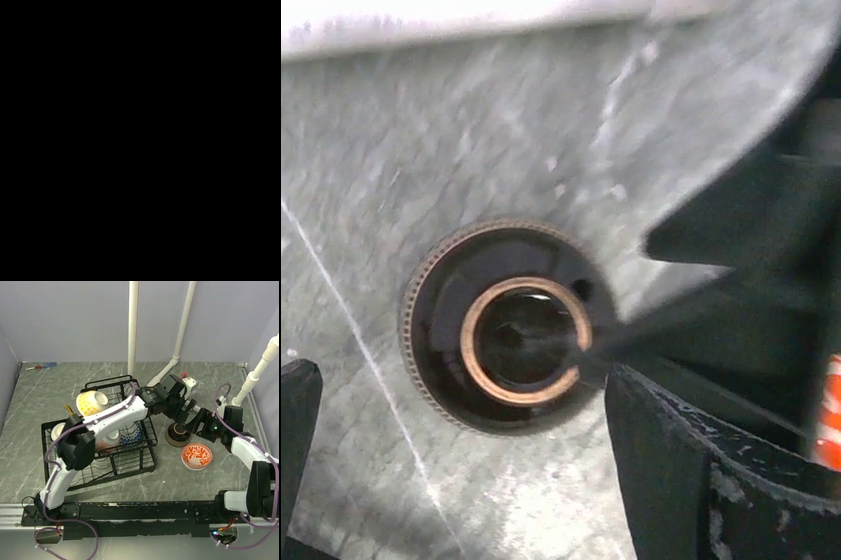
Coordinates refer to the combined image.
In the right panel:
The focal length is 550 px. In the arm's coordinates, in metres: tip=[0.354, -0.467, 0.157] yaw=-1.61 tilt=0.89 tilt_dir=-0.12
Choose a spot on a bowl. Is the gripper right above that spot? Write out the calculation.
Bowl: at (505, 327)
Where the gripper would land: (448, 347)
Error right in the image ≈ 0.024 m
Error up in the image ≈ 0.010 m
Image right, in the arm's axes = (cos(yaw), sin(yaw)) = (cos(-1.61), sin(-1.61)) = (-0.039, -0.999)
Image up, in the arm's axes = (-sin(yaw), cos(yaw)) = (0.999, -0.039)
Move = error right × image right + error up × image up = 0.024 × (-0.039, -0.999) + 0.010 × (0.999, -0.039) = (0.009, -0.024) m
Target = tip + move = (0.354, -0.467) + (0.009, -0.024) = (0.363, -0.491) m
Length of the move = √(0.009² + (-0.024)²) = 0.026 m
Lined up (within 0.02 m)? 0.026 ≥ 0.02, so no
